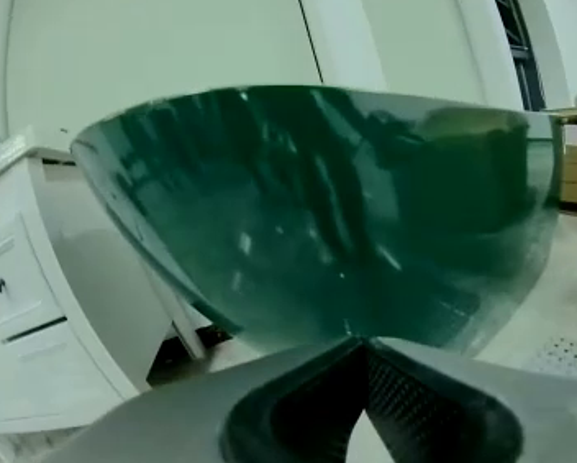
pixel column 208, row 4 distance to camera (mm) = 812
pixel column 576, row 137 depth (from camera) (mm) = 576
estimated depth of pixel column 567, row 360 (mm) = 311
